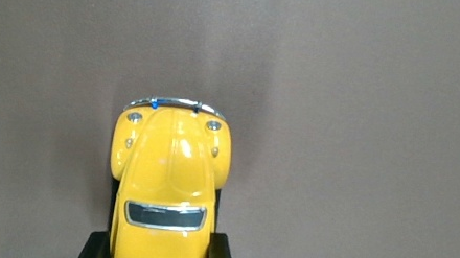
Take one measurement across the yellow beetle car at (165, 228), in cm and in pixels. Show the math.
Physical size ~ 3.6 cm
Edge pixels: (110, 225), (214, 231)
Apparent size = sqrt((214 - 110)**2 + (231 - 225)**2) = 104 px
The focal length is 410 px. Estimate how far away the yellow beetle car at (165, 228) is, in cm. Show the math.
Distance = focal length * physical size / apparent size = 410 * 3.6 / 104 = 14.2 cm
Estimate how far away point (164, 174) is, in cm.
13.8
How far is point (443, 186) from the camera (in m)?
0.182
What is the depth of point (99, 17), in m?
0.166
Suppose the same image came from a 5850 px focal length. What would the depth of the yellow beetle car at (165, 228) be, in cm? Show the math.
Distance = focal length * physical size / apparent size = 5850 * 3.6 / 104 = 202.5 cm
